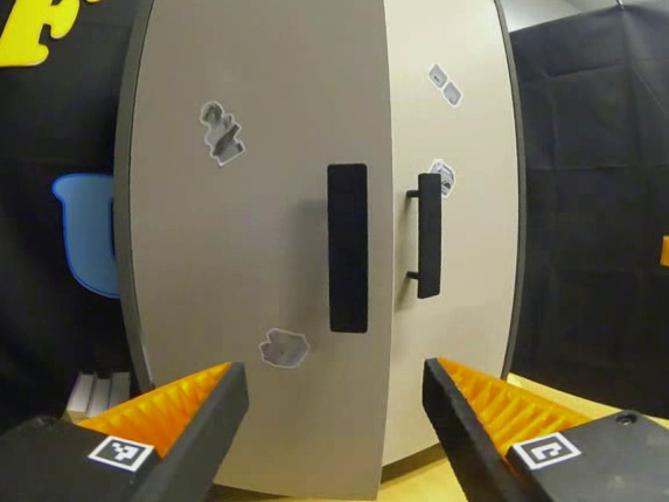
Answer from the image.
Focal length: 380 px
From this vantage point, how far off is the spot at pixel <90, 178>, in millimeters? It's 680 millimeters away.
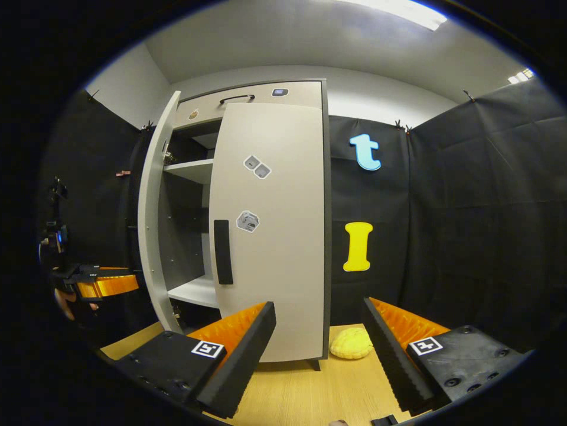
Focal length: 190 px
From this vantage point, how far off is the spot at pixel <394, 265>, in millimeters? It's 990 millimeters away.
